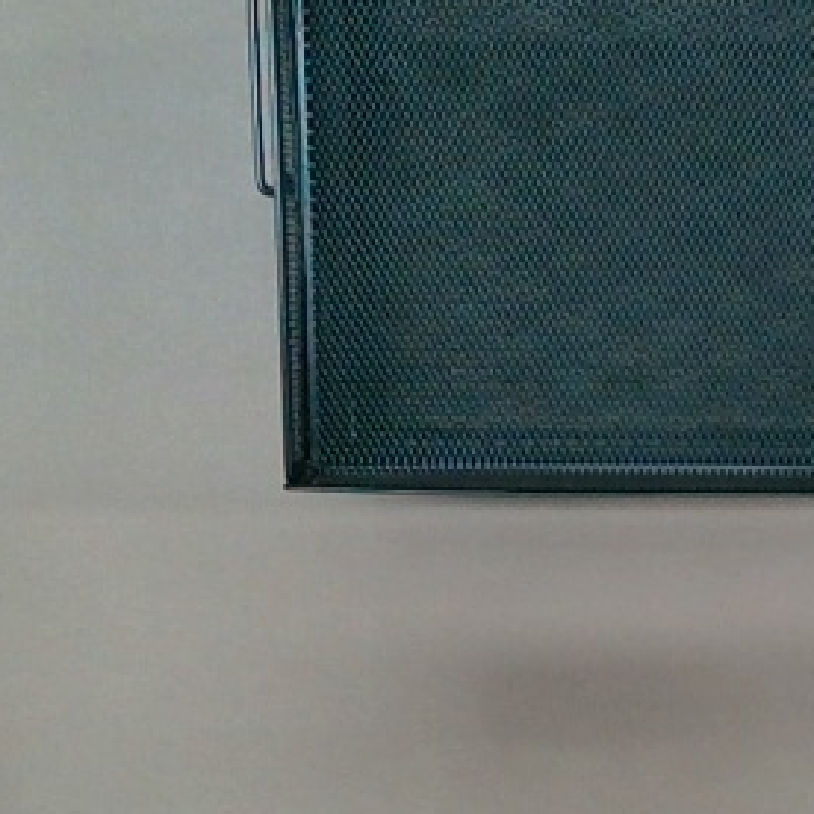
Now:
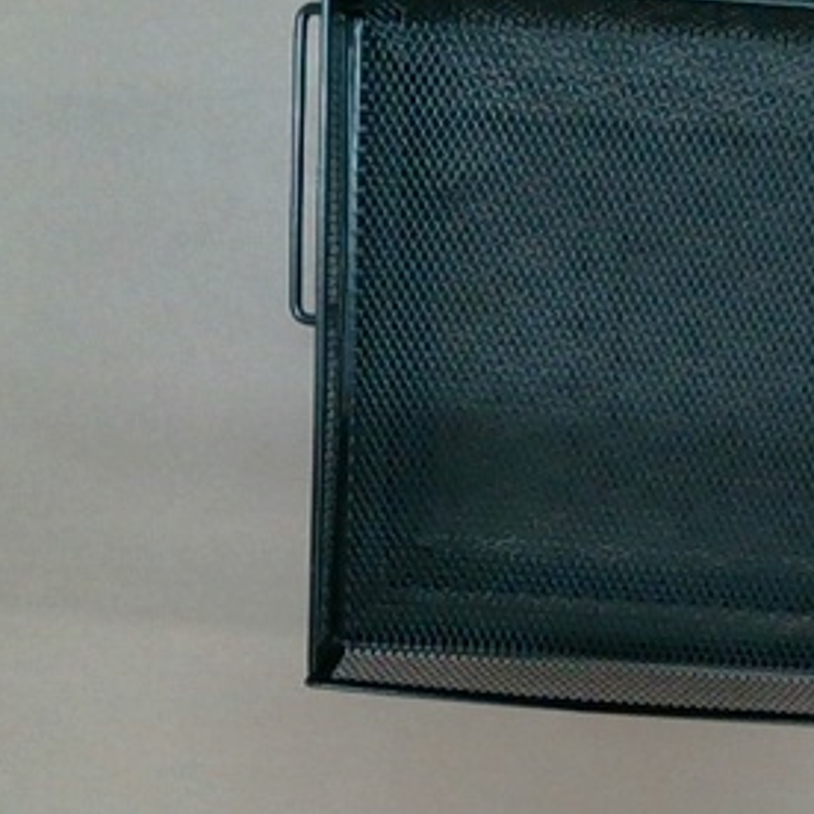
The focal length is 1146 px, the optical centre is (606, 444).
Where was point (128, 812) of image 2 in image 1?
[148, 680]
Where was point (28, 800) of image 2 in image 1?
[59, 677]
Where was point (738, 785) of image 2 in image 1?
[685, 624]
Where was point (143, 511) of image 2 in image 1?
[146, 410]
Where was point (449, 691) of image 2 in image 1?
[406, 490]
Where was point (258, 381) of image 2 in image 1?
[240, 288]
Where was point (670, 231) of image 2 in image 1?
[588, 132]
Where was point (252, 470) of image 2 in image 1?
[239, 367]
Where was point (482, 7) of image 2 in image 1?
out of view
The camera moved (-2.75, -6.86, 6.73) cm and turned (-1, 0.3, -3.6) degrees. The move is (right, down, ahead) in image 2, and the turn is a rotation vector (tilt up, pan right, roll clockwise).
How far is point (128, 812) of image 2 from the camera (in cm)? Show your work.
Match in image 1: (148, 680)
Lens distortion: small
Corrected for the turn = (148, 680) rotated by (1, -0.3, 3.6) degrees = (129, 630)
Disparity in y = 630 - 812 = -182 px
Pixels from centre = 630 - 444 = 186 px
Depth = (focal length * move down - pixels from centre * move ahead) / disparity = (1146 * (-6.86) - 186 * 6.73) / (-182) = (-7861.56 - 1251.78) / (-182) = -9113.34 / (-182) = 50.1 cm
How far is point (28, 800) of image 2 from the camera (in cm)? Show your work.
Match in image 1: (59, 677)
Lens distortion: small
Corrected for the turn = (59, 677) rotated by (1, -0.3, 3.6) degrees = (40, 622)
Disparity in y = 622 - 800 = -178 px
Pixels from centre = 622 - 444 = 178 px
Depth = (focal length * move down - pixels from centre * move ahead) / disparity = (1146 * (-6.86) - 178 * 6.73) / (-178) = (-7861.56 - 1197.94) / (-178) = -9059.5 / (-178) = 50.9 cm
